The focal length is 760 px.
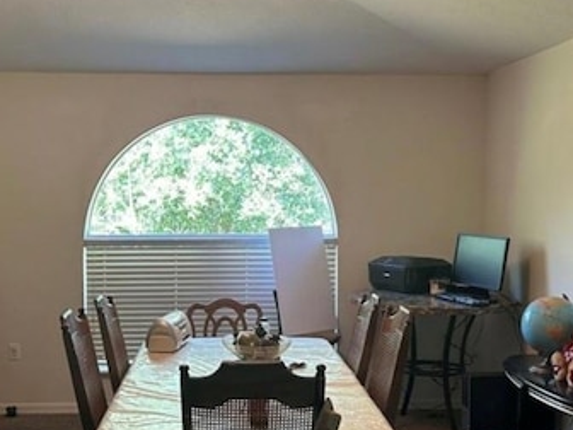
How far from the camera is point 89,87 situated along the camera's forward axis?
5.19 metres

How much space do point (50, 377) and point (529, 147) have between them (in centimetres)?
350

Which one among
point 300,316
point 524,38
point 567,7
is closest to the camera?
point 567,7

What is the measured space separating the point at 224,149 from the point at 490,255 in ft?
6.43

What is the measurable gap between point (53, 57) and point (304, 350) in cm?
255

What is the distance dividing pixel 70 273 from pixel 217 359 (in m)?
1.92

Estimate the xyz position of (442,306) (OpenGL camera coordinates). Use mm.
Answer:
(913, -536, -4460)

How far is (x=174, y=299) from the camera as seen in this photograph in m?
5.35

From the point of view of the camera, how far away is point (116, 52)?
4.82 meters

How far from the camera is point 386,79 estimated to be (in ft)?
17.5

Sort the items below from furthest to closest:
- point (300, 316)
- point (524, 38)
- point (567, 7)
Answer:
point (300, 316) → point (524, 38) → point (567, 7)

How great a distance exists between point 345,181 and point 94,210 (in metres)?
1.77

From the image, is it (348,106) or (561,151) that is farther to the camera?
(348,106)

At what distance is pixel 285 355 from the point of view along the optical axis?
3690 mm

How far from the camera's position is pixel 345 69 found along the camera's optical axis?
5.20 meters

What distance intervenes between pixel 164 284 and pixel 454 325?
2017 millimetres

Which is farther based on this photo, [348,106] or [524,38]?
[348,106]

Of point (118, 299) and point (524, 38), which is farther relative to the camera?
point (118, 299)

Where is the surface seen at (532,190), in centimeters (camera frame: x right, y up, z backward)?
(146, 15, -456)

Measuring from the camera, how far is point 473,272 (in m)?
4.80

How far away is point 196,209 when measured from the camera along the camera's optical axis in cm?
538

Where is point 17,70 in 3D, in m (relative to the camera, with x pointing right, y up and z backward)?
(-1.80, 0.96, -5.10)

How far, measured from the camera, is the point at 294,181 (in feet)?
17.8
